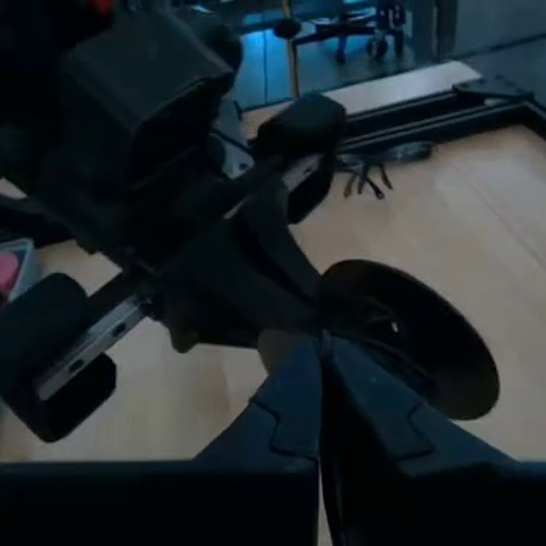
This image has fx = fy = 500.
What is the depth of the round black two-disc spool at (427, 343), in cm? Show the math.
Real size: about 7.3 cm
Edge pixels: (328, 270), (497, 396)
Apparent size = sqrt((497 - 328)^2 + (396 - 270)^2) = 211 px
Distance = focal length * real size / apparent size = 500 * 7.3 / 211 = 17.3 cm
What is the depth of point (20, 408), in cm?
15.9
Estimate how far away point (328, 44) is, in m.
2.936
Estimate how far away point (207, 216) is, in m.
0.193
